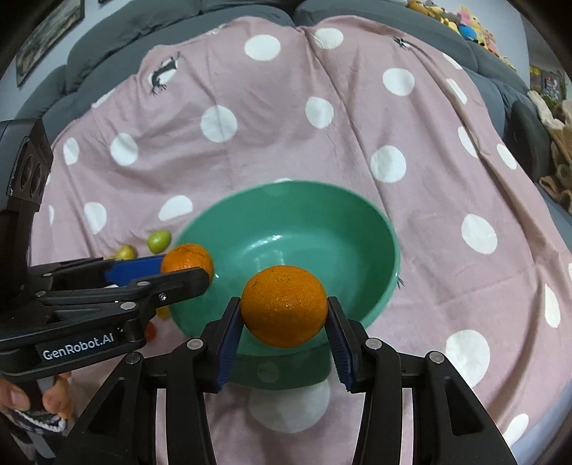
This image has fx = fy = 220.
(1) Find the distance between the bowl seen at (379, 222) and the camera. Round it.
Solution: 20 cm
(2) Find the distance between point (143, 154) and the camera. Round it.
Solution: 33 cm
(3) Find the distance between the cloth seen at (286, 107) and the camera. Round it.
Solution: 36 cm
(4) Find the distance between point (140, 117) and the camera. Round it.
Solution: 30 cm
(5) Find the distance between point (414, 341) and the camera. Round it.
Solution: 17 cm
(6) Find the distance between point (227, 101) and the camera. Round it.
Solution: 32 cm
